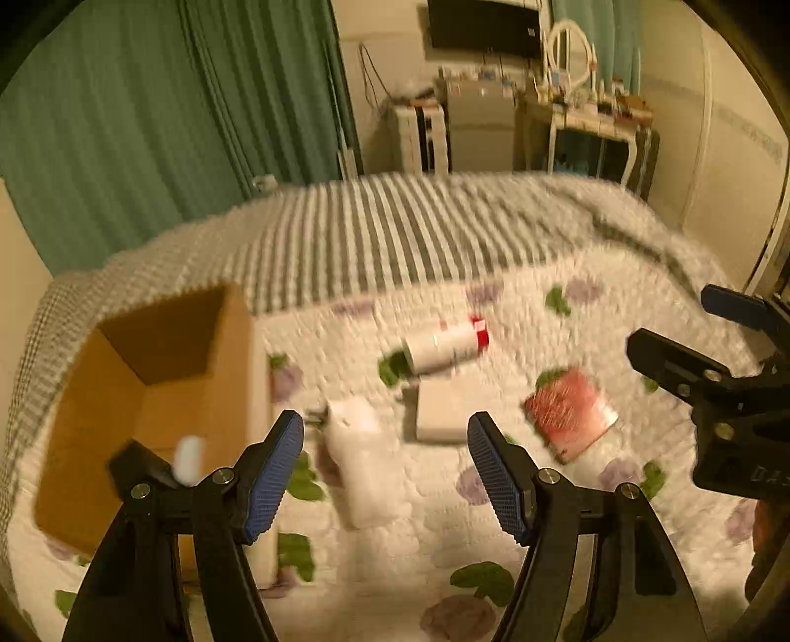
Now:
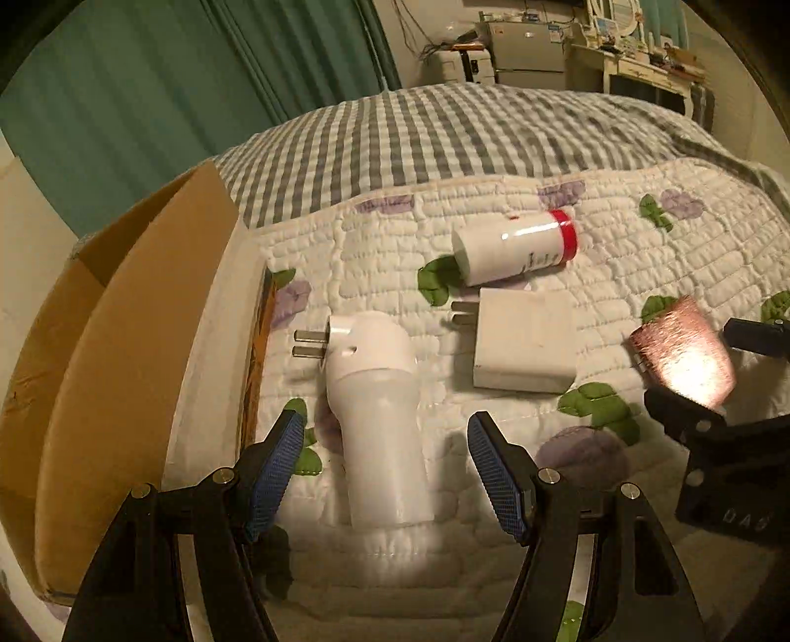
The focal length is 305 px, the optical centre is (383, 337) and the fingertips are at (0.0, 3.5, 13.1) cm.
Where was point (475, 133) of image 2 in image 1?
[422, 239]
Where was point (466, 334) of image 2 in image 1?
[410, 406]
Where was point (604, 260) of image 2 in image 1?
[511, 346]
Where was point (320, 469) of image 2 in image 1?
[322, 496]
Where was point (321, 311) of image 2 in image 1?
[312, 390]
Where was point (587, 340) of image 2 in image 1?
[493, 406]
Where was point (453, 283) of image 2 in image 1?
[402, 371]
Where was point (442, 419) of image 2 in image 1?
[398, 460]
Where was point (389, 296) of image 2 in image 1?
[359, 380]
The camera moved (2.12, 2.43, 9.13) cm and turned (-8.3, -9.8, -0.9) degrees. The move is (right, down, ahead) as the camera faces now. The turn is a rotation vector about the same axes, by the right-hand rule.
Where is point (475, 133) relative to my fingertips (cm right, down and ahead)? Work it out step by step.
Match in image 1: (422, 239)
Lens distortion: too large to triangulate
Depth ≈ 22.6 cm
Right of the camera ≈ 8.5 cm
Down from the camera ≈ -18.9 cm
Offset = (right, down, depth) − fingertips = (8.5, -18.9, 22.6) − (0.0, 3.5, 13.1) = (8.5, -22.4, 9.5) cm
Between the fingers? no
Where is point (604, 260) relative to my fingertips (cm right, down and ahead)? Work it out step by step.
Match in image 1: (511, 346)
Lens distortion: too large to triangulate
Depth ≈ 16.1 cm
Right of the camera ≈ 14.8 cm
Down from the camera ≈ -5.2 cm
Offset = (right, down, depth) − fingertips = (14.8, -5.2, 16.1) − (0.0, 3.5, 13.1) = (14.8, -8.7, 3.0) cm
Between the fingers? no
